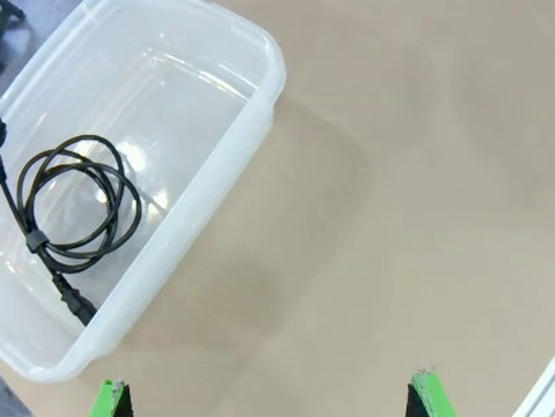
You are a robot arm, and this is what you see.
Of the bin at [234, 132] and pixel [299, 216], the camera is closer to the bin at [234, 132].
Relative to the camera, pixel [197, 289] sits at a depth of 0.45 m.
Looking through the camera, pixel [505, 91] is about 0.47 m away.
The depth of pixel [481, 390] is 0.39 m.
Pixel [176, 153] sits 0.48 m from the camera.
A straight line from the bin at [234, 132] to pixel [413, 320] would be 0.23 m long.
